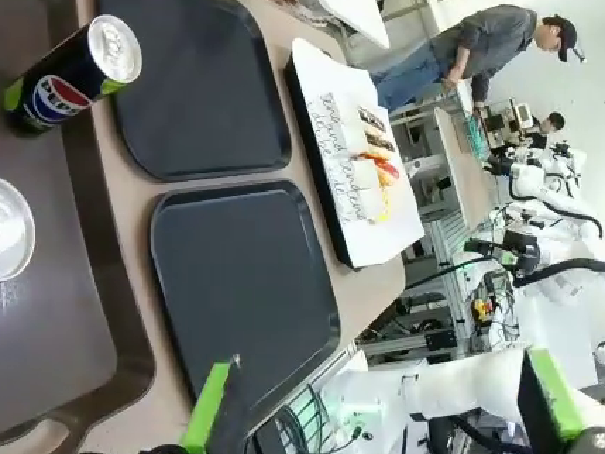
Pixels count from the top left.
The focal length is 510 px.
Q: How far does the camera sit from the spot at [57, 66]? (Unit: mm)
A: 315 mm
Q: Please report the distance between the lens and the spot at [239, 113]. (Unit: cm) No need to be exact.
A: 67 cm
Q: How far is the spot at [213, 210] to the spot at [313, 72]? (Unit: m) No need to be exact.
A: 0.38 m
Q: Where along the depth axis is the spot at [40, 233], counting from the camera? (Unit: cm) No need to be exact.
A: 37 cm
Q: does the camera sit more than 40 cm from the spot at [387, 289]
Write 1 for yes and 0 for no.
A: 1
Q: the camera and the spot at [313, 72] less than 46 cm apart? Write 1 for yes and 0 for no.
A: 0
